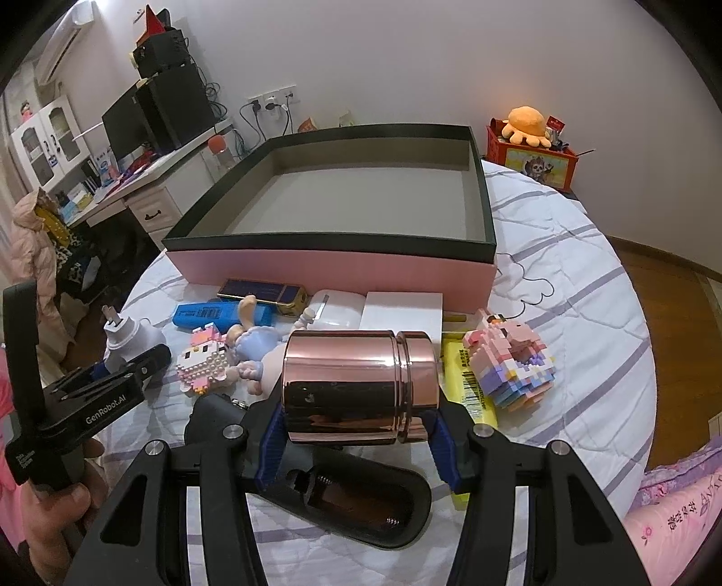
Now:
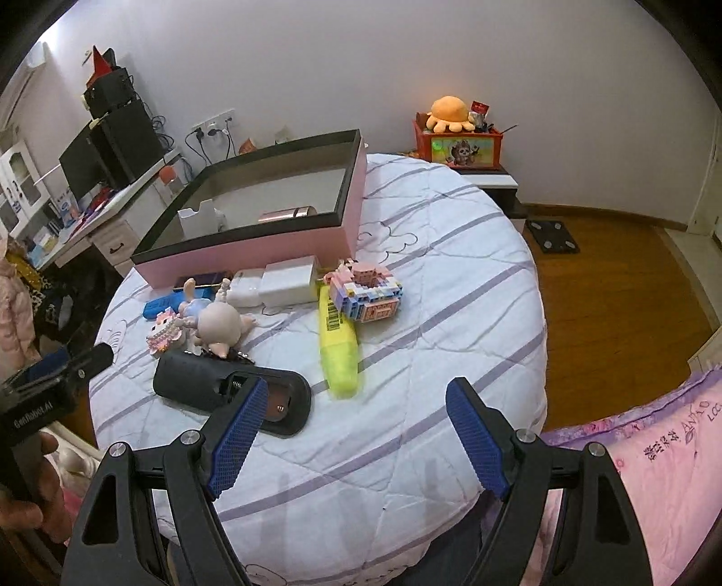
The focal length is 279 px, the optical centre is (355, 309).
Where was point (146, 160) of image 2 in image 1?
[195, 127]
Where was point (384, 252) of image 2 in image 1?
[519, 301]
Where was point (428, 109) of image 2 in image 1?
[504, 116]
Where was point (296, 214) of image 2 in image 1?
[421, 229]
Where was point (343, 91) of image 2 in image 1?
[416, 82]
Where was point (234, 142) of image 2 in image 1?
[293, 119]
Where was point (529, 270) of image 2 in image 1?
[651, 349]
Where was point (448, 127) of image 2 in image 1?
[525, 140]
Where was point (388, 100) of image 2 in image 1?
[463, 100]
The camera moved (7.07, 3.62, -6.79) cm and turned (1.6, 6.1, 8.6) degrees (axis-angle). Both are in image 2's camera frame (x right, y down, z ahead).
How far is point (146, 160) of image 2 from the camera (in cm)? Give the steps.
Match in image 1: (195, 127)
Lens distortion: too large to triangulate
Depth ≈ 85.7 cm
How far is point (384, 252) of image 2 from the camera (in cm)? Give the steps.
Match in image 1: (519, 301)
Lens distortion: too large to triangulate
Depth ≈ 25.6 cm
